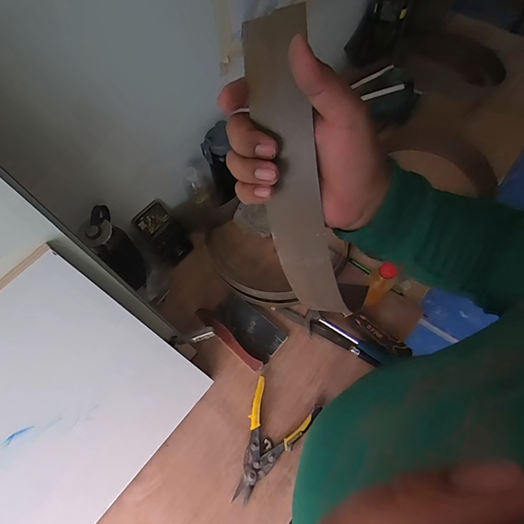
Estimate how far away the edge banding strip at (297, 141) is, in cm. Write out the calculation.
Opposite edges: (273, 11), (315, 309)
Physical size ≈ 25.2 cm
Size in the image = √((315 − 273)² + (309 − 11)²) = 301 px
Focal length ≈ 340 px
Depth = focal length × physical size ÷ size in the image = 340 × 25.2 ÷ 301 = 28.5 cm
